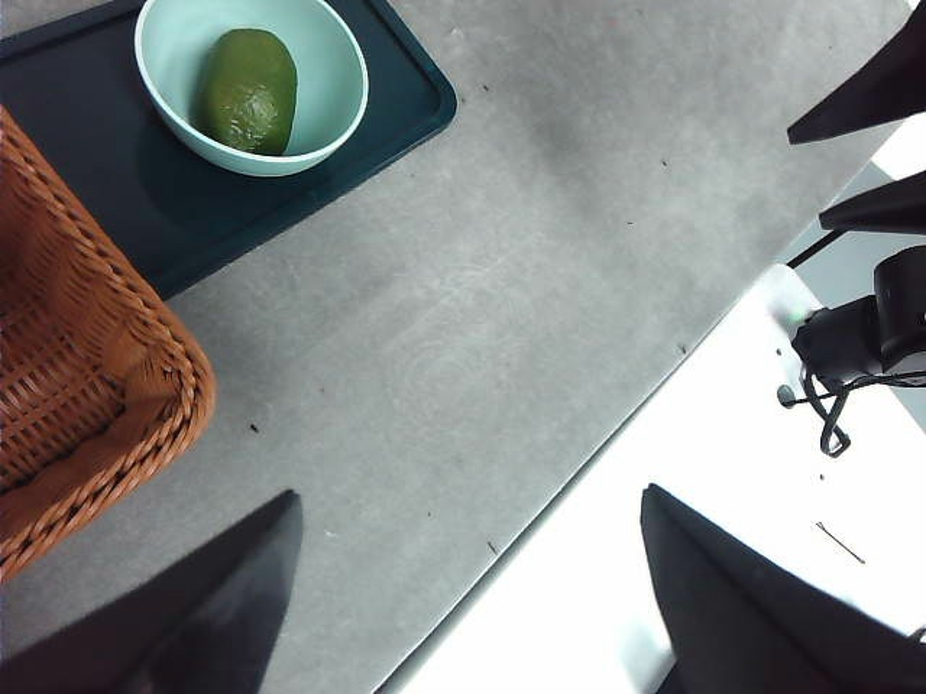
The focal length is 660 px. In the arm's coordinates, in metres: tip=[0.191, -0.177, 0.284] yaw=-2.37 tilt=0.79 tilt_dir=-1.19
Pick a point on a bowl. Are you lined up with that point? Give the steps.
Bowl: pixel (178, 32)
Going straight down, the gripper lands at: (299, 563)
Error right in the image ≈ -0.099 m
Error up in the image ≈ 0.283 m
Image right, in the arm's axes = (cos(yaw), sin(yaw)) = (cos(-2.37), sin(-2.37)) = (-0.717, -0.697)
Image up, in the arm's axes = (-sin(yaw), cos(yaw)) = (0.697, -0.717)
Move = error right × image right + error up × image up = -0.099 × (-0.717, -0.697) + 0.283 × (0.697, -0.717) = (0.268, -0.134) m
Goal = tip + move = (0.191, -0.177) + (0.268, -0.134) = (0.459, -0.311) m
Distance to move = √(0.268² + (-0.134)²) = 0.300 m
Lined up (within 0.02 m)? 0.300 ≥ 0.02, so no
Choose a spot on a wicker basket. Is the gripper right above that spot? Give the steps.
Wicker basket: pixel (107, 383)
Going straight down, the gripper lands at: (299, 563)
Error right in the image ≈ -0.104 m
Error up in the image ≈ 0.085 m
Image right, in the arm's axes = (cos(yaw), sin(yaw)) = (cos(-2.37), sin(-2.37)) = (-0.717, -0.697)
Image up, in the arm's axes = (-sin(yaw), cos(yaw)) = (0.697, -0.717)
Move = error right × image right + error up × image up = -0.104 × (-0.717, -0.697) + 0.085 × (0.697, -0.717) = (0.134, 0.012) m
Goal = tip + move = (0.191, -0.177) + (0.134, 0.012) = (0.325, -0.165) m
Distance to move = √(0.134² + 0.012²) = 0.135 m
Lined up (within 0.02 m)? 0.135 ≥ 0.02, so no
